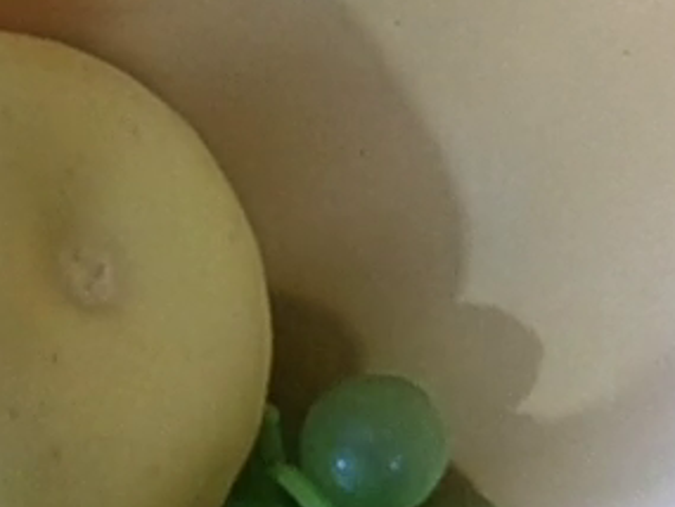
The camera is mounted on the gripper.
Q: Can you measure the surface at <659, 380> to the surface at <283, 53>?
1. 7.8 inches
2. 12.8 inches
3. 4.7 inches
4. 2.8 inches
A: 4. 2.8 inches
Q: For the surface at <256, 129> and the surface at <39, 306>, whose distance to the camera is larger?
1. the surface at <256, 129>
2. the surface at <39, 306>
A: 1. the surface at <256, 129>
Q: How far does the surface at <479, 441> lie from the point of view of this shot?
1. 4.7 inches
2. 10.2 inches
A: 1. 4.7 inches
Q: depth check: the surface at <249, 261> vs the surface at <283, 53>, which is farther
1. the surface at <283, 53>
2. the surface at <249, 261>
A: 1. the surface at <283, 53>
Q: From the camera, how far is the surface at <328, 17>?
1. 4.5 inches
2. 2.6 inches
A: 1. 4.5 inches
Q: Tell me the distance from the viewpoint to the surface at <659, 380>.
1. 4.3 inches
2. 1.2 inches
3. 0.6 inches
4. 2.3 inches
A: 1. 4.3 inches
